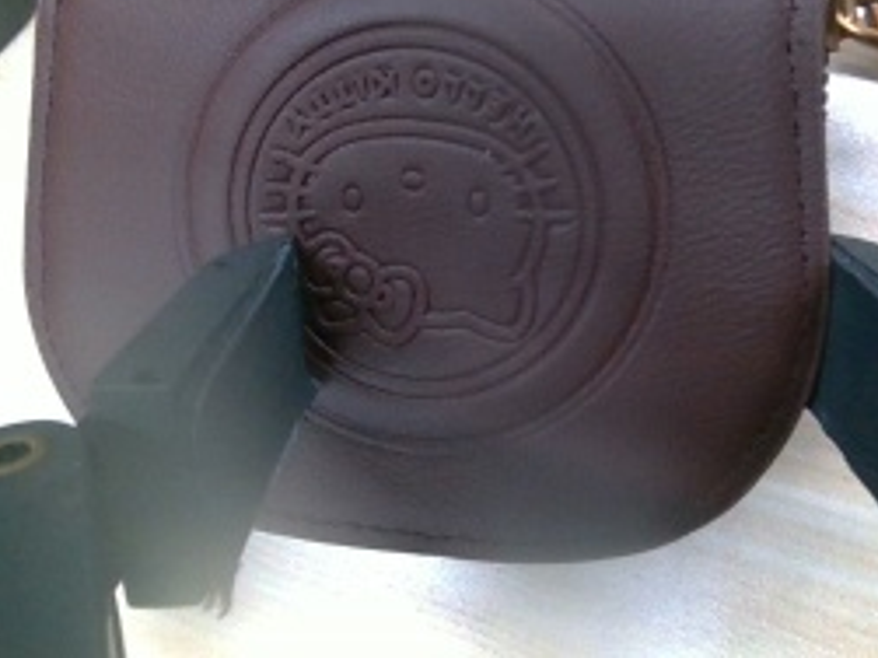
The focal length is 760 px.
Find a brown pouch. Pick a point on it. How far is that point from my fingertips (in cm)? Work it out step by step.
Where the fingertips would meet: at (545, 281), depth: about 11.2 cm
Brown pouch: at (487, 96), depth: about 9.1 cm
Ahead = object depth - fingertip depth = 9.1 - 11.2 = -2.1 cm
Right of the fingertips: about -0.8 cm
Down from the fingertips: about -2.3 cm
Distance = sqrt(ahead^2 + right^2 + down^2) = sqrt((-2.1)^2 + (-0.8)^2 + (-2.3)^2) = 3.2 cm
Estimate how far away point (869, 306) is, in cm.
7.6
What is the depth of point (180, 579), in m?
0.067
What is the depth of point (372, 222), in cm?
9.6
